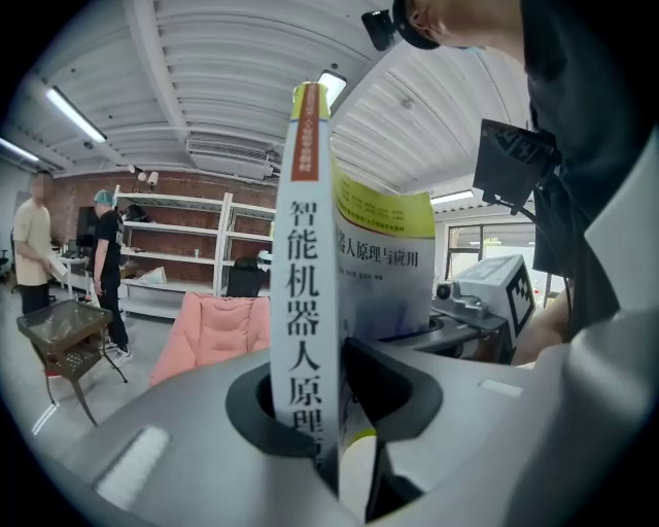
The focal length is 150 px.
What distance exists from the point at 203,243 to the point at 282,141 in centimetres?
210.8

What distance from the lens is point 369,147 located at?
1.903 metres

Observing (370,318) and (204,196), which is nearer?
(370,318)

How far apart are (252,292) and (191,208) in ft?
6.528

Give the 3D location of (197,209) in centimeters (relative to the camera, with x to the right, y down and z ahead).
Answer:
(-229.8, -93.7, 213.0)

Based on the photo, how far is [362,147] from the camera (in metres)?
1.925

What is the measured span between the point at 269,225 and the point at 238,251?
73.6 cm

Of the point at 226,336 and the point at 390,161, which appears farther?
the point at 390,161

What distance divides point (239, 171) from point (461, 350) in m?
3.163

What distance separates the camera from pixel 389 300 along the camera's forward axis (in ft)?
0.389

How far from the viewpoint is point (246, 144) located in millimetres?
1804

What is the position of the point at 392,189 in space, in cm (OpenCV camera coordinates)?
(120.1, -141.8, 271.2)

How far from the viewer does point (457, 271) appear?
3595 millimetres

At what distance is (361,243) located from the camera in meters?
0.111

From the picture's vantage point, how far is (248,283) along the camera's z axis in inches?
70.65

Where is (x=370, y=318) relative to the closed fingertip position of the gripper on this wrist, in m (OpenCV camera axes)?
(0.023, -0.011, 0.004)

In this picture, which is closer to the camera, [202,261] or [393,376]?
[393,376]

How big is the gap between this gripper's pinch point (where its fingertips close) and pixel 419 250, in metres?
0.096

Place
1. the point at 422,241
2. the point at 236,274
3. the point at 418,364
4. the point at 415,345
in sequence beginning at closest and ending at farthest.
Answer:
the point at 418,364, the point at 415,345, the point at 422,241, the point at 236,274

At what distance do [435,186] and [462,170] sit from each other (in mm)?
566

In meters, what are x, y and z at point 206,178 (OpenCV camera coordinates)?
(-2.243, -1.545, 2.177)

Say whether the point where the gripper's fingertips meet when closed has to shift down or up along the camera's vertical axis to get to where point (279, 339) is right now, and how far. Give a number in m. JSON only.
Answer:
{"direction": "up", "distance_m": 0.023}

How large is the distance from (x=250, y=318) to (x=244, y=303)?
0.125 m

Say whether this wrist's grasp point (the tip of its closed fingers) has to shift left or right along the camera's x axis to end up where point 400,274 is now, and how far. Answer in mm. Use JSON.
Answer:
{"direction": "right", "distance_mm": 49}

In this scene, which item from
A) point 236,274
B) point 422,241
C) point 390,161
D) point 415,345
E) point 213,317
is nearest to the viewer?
point 415,345

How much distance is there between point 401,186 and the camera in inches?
111.57

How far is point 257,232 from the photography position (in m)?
2.683
